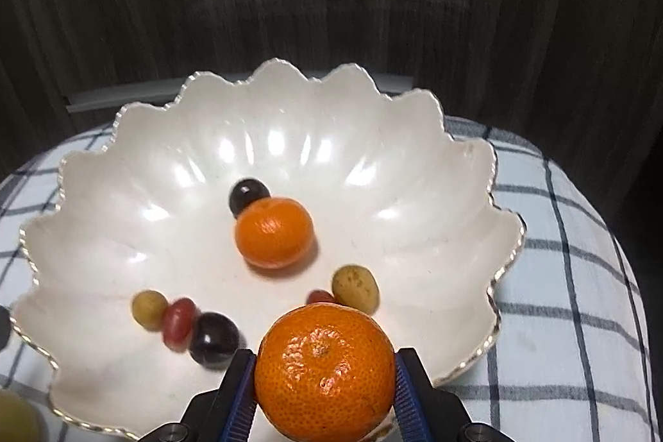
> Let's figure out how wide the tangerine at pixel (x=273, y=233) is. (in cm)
Around 4.6 centimetres across.
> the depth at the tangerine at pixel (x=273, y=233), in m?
About 0.219 metres from the camera.
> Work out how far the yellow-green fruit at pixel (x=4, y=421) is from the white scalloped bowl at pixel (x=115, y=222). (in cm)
Somewhere around 15.6 centimetres.
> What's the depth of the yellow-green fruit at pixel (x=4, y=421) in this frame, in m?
Roughly 0.149 metres.
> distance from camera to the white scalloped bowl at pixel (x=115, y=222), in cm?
Depth: 25.2 centimetres.
